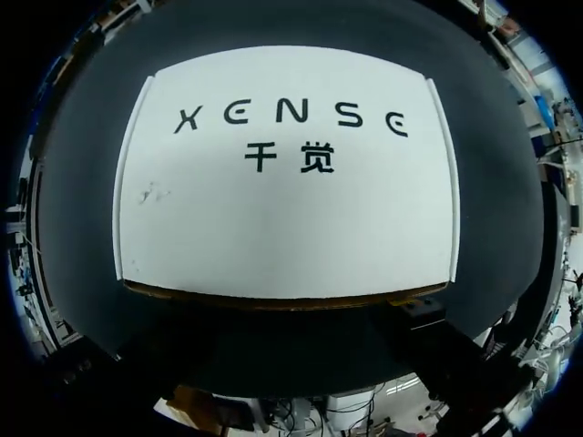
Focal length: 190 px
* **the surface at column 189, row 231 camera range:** 9 cm
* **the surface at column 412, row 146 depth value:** 9 cm
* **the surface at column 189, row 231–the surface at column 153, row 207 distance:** 3 cm
